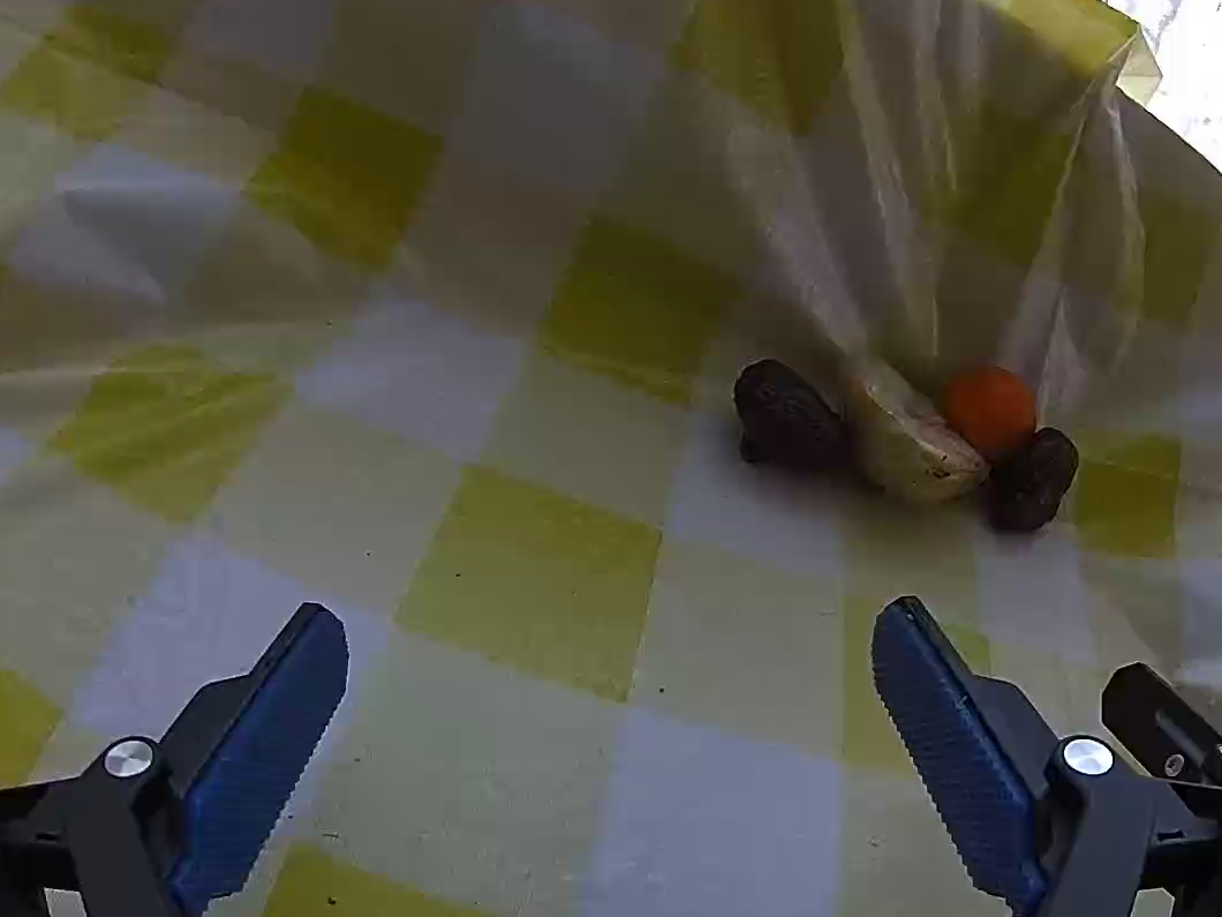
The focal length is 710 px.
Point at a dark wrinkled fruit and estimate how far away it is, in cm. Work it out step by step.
Position in the image: (791, 428)
Edges: (783, 363), (797, 469)
Size in the image = √((797 - 783)² + (469 - 363)²) = 107 px
Actual size ≈ 3.4 cm
Depth = focal length · actual size / size in the image = 710 · 3.4 / 107 = 22.6 cm
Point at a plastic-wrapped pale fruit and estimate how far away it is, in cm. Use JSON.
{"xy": [906, 449], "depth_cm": 20.4}
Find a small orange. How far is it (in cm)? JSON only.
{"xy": [989, 407], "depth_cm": 23.7}
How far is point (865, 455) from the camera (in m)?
0.217
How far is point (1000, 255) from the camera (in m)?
0.241
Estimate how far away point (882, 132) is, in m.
0.222
